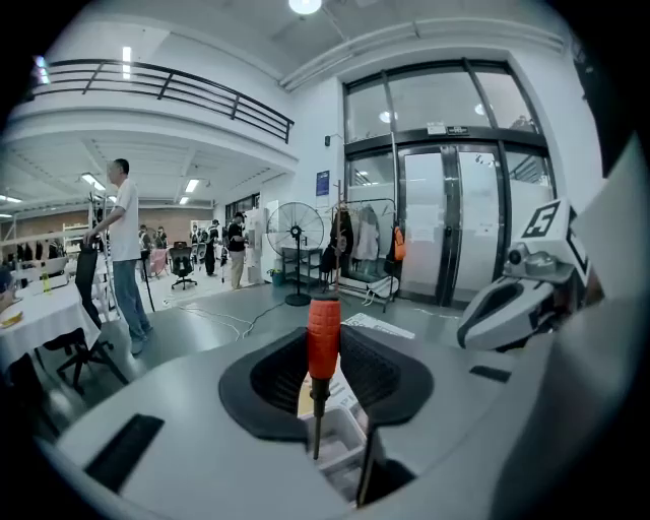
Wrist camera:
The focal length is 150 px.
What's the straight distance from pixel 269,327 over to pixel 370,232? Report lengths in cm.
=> ~182.4 centimeters
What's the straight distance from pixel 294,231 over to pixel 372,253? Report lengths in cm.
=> ~120.1 centimeters
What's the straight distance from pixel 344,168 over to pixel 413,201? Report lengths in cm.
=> ~141.4 centimeters
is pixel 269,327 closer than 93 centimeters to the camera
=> no
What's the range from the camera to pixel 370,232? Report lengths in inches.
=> 85.5 inches from the camera.
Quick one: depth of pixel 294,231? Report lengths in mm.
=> I'd say 2059 millimeters.
